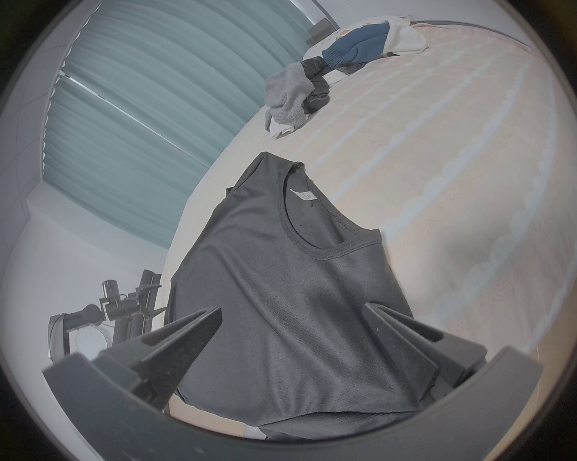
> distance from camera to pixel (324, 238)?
161 mm
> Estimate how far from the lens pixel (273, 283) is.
180 mm
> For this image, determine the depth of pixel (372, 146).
171 mm
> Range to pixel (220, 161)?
1005 mm
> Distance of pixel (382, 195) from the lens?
140 mm
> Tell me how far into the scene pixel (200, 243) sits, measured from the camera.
439 mm
